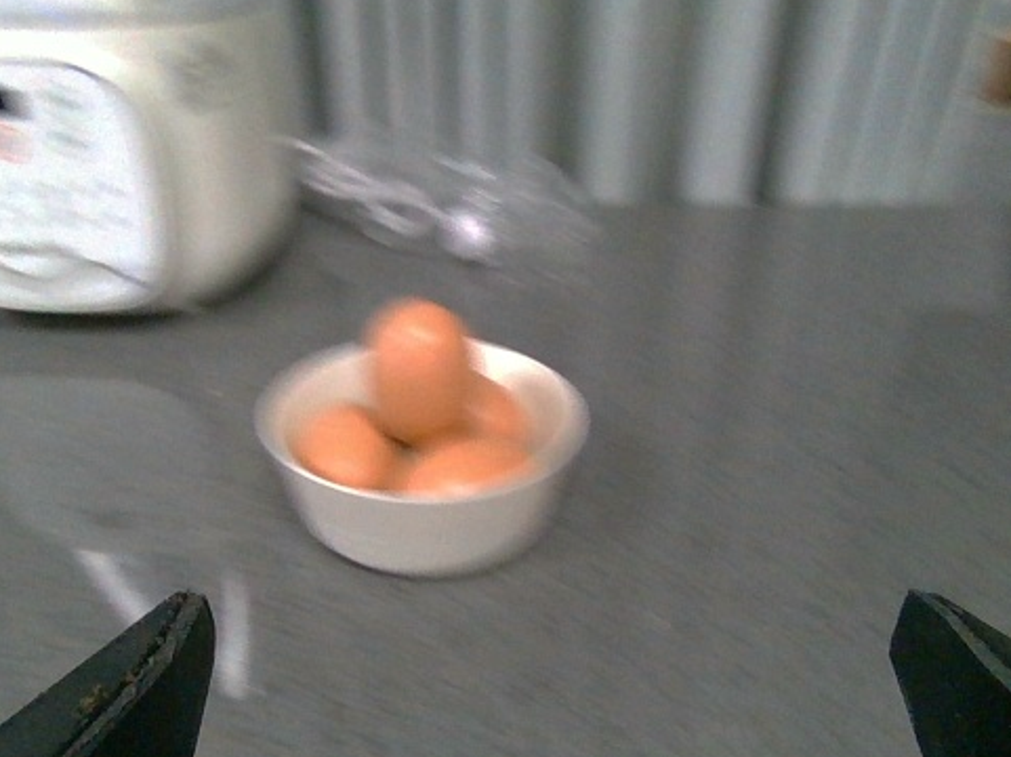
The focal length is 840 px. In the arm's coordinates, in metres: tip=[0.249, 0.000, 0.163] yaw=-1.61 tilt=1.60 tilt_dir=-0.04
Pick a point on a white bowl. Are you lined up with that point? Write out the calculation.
White bowl: pixel (406, 535)
Going straight down, the gripper lands: below the image
Gap right in the image: about -0.033 m
Gap up in the image: about 0.159 m
Image right, in the arm's axes = (cos(yaw), sin(yaw)) = (cos(-1.61), sin(-1.61)) = (-0.039, -0.999)
Image up, in the arm's axes = (-sin(yaw), cos(yaw)) = (0.999, -0.039)
Move = gap right * image right + gap up * image up = -0.033 * (-0.039, -0.999) + 0.159 * (0.999, -0.039) = (0.160, 0.027) m
Goal = tip + move = (0.249, 0.000) + (0.160, 0.027) = (0.409, 0.027) m
Distance to move = sqrt(0.160^2 + 0.027^2) = 0.162 m
Lined up (within 0.02 m)? 0.162 >= 0.02, so no
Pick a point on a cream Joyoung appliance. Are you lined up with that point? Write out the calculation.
Cream Joyoung appliance: pixel (74, 104)
Going straight down, the gripper lands: below the image
Gap right in the image: about -0.205 m
Gap up in the image: about 0.364 m
Image right, in the arm's axes = (cos(yaw), sin(yaw)) = (cos(-1.61), sin(-1.61)) = (-0.039, -0.999)
Image up, in the arm's axes = (-sin(yaw), cos(yaw)) = (0.999, -0.039)
Move = gap right * image right + gap up * image up = -0.205 * (-0.039, -0.999) + 0.364 * (0.999, -0.039) = (0.372, 0.191) m
Goal = tip + move = (0.249, 0.000) + (0.372, 0.191) = (0.621, 0.191) m
Distance to move = sqrt(0.372^2 + 0.191^2) = 0.418 m
Lined up (within 0.02 m)? 0.418 >= 0.02, so no
